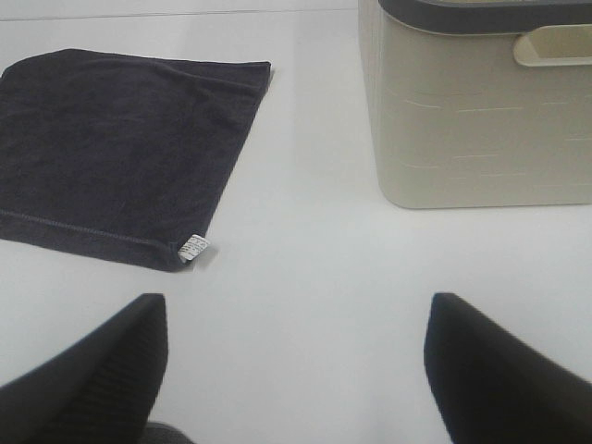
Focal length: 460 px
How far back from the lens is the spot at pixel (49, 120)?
0.553 m
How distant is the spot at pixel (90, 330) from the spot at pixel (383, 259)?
0.257 m
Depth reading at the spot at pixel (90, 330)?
0.388 m
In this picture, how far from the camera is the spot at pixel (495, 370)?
0.086 m
